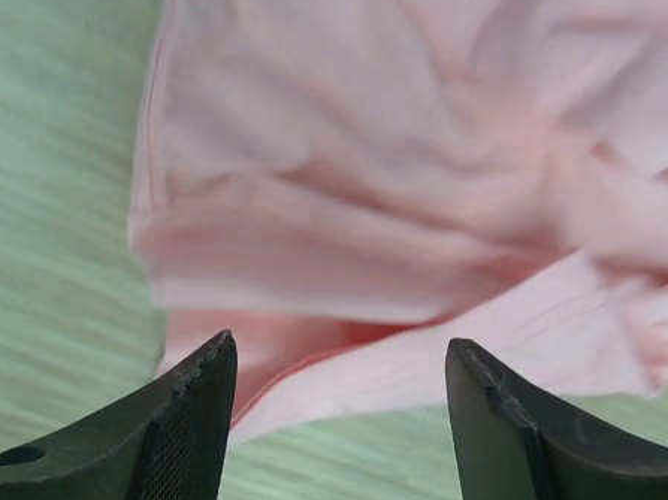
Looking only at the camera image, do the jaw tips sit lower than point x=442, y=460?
no

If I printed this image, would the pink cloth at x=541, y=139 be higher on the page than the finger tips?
yes

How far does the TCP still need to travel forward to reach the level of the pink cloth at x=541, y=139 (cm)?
9.0

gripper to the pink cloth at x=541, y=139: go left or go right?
right

